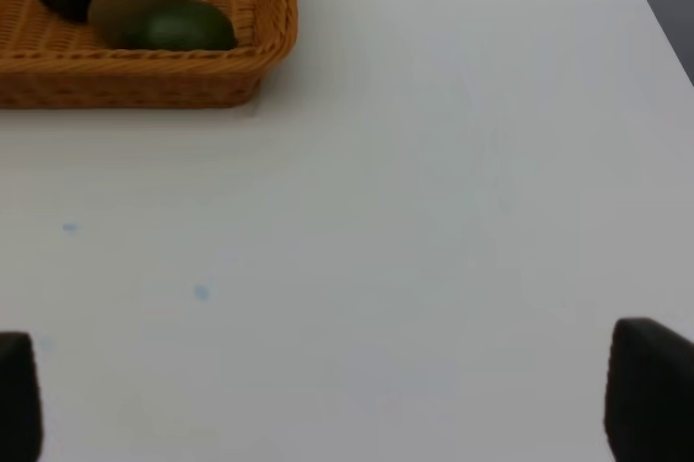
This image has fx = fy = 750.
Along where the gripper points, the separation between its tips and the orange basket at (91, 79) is 15.8 in.
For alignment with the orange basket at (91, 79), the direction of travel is left.
